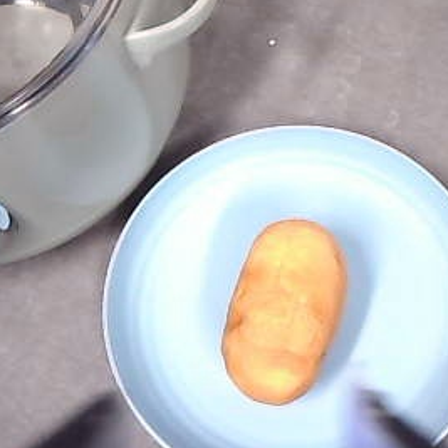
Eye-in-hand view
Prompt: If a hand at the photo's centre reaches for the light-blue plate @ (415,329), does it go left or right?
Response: right

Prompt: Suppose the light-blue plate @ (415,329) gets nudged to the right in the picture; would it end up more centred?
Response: no

